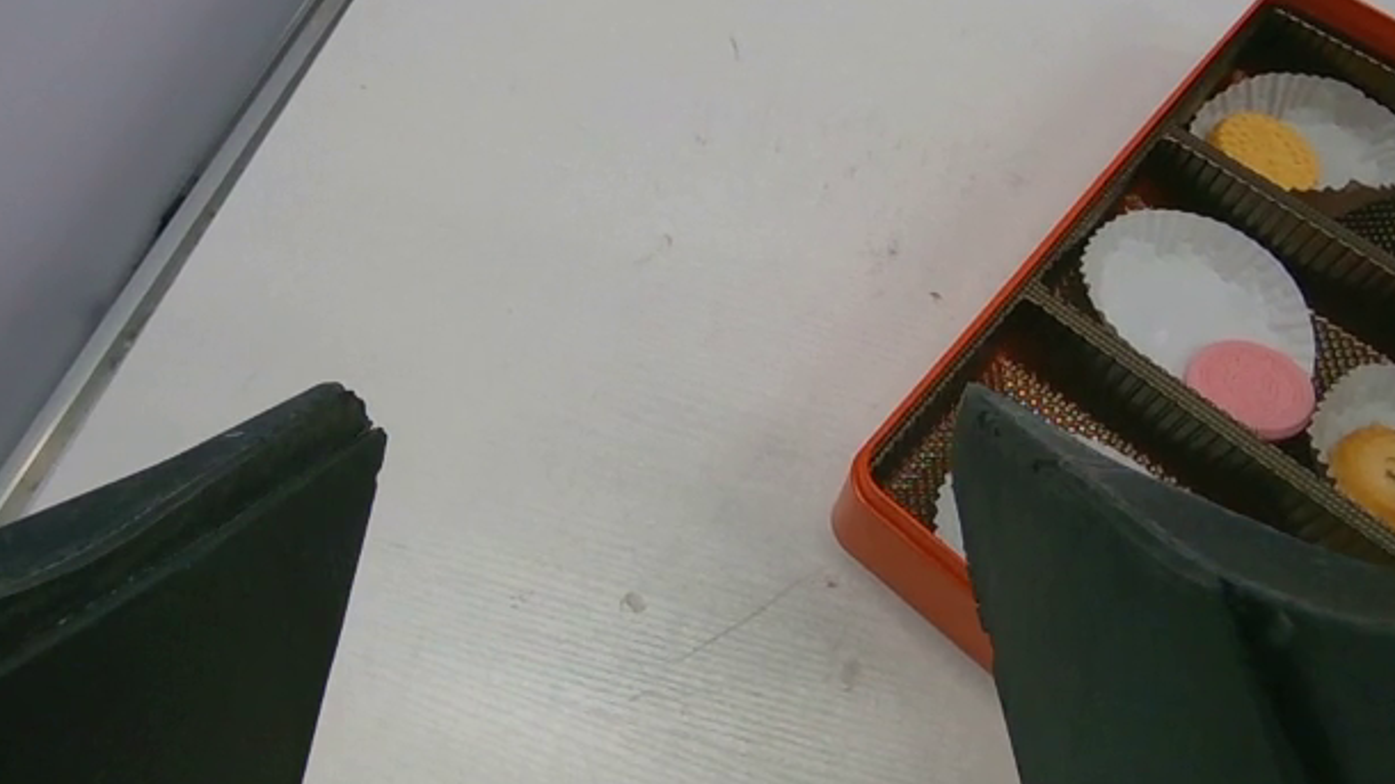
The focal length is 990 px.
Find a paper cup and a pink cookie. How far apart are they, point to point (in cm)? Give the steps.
Paper cup: at (1188, 280), depth ≈ 40.7 cm
Pink cookie: at (1247, 389), depth ≈ 37.5 cm
Offset across the image ≈ 4.3 cm
Depth offset = 40.7 - 37.5 = 3.2 cm
Distance = √(offset across the image² + depth offset²) = √(4.3² + 3.2²) = 5.4 cm
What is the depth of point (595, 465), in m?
0.377
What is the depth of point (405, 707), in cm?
33.3
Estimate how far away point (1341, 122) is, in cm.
44.3
